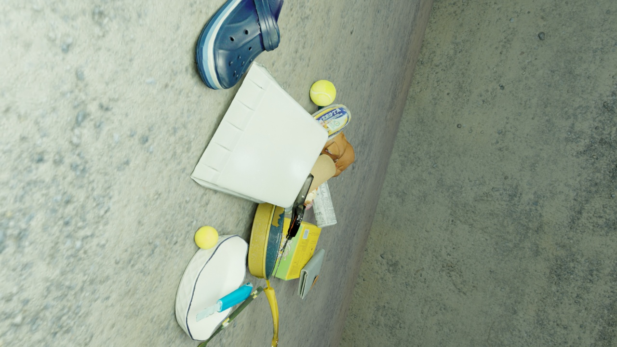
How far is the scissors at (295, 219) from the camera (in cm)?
87.9
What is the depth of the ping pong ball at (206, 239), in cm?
76.9
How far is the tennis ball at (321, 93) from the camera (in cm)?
110.7
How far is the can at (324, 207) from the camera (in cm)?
127.9
